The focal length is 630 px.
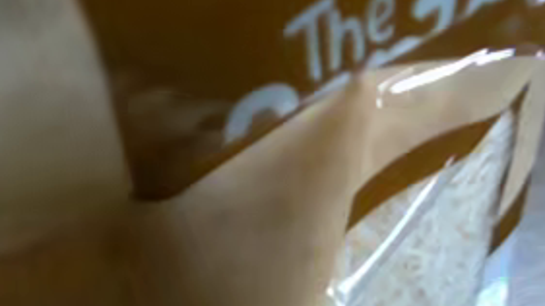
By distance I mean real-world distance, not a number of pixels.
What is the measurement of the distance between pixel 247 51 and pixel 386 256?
7.9 centimetres

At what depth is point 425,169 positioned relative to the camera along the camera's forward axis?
0.665 ft

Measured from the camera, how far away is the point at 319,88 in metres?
0.201

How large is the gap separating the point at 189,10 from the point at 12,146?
6.8 centimetres

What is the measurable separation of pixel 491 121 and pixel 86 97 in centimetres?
12.8

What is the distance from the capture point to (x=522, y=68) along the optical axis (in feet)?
0.672

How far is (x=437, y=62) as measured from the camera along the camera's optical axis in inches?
7.97

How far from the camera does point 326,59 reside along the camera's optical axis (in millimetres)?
200

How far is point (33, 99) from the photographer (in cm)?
18.8

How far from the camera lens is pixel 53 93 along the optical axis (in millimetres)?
189

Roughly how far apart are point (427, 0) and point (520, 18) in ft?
0.100

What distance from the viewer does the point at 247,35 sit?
193 millimetres

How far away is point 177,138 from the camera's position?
195 millimetres

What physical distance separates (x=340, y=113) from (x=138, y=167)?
66mm

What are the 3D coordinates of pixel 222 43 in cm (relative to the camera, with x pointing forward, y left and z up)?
(19.3, 1.5, 3.3)

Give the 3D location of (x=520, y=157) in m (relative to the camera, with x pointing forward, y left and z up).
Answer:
(0.211, -0.082, -0.002)

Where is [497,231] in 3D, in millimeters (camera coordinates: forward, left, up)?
(216, -76, -27)

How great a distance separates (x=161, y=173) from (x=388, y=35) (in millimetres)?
83
